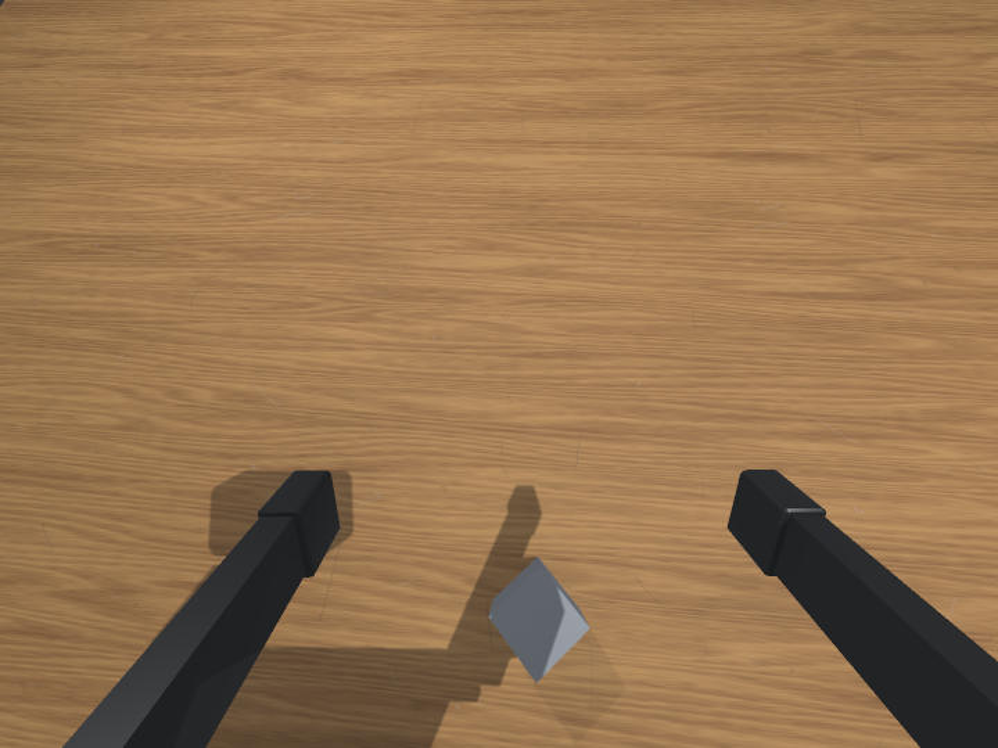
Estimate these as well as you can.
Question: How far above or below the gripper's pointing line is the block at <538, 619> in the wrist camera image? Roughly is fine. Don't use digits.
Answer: four inches down

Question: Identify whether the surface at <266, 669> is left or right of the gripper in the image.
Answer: left

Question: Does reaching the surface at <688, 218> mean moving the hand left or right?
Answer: right

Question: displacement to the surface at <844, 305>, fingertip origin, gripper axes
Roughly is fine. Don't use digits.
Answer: nine inches to the right / one inch up / seven inches forward

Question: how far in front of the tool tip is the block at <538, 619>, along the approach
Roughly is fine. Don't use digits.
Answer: two inches

